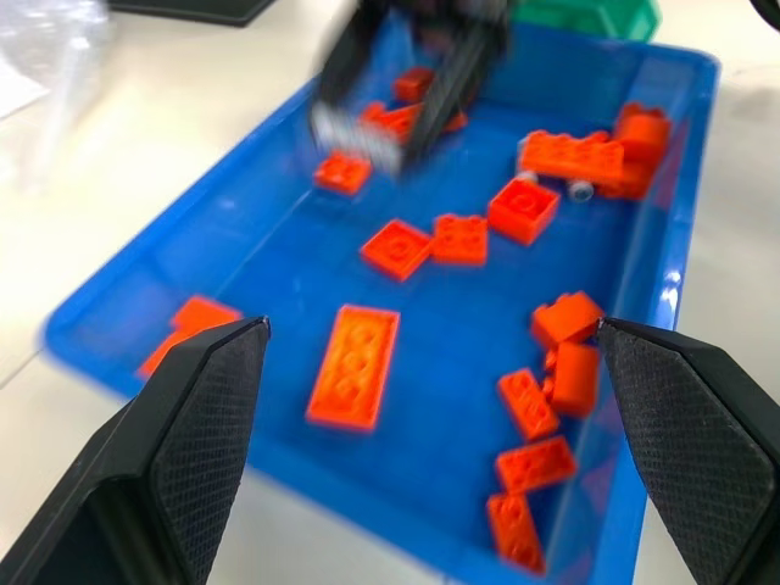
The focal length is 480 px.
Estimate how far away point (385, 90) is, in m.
0.372
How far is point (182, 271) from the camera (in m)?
0.245
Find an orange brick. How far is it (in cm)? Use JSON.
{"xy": [345, 401], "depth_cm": 21.7}
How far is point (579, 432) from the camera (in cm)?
21.3
